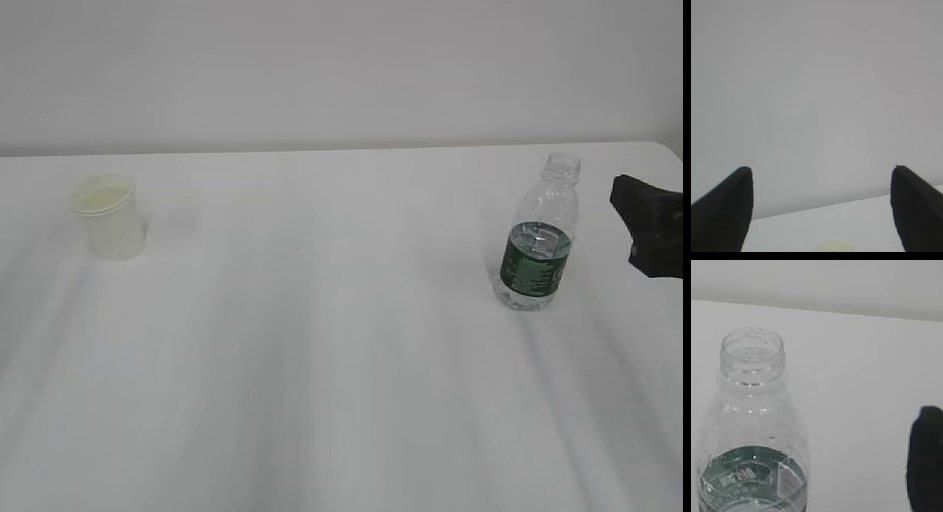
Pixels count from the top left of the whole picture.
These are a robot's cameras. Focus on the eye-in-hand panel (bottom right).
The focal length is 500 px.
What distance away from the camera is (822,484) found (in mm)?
388

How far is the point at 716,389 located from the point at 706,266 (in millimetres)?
167

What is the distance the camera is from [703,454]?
25.6cm

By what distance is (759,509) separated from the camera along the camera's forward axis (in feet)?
0.847

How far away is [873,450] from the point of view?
416mm

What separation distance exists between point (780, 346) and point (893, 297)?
1.182 feet

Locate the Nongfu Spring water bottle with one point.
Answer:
(753, 484)

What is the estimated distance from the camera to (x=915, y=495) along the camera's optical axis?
121 mm

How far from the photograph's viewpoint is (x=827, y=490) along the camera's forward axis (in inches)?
15.12

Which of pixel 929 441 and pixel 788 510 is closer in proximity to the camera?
pixel 929 441

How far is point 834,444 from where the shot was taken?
16.43 inches

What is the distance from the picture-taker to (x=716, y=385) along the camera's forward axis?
460 millimetres

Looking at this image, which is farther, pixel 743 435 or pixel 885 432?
pixel 885 432

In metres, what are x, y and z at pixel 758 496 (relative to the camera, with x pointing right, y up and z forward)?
(-0.029, -0.054, 0.257)

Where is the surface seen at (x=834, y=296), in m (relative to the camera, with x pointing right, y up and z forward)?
(0.020, 0.101, 0.564)

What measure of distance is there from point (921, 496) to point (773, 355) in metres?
0.119

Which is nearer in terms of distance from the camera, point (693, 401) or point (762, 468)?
point (762, 468)
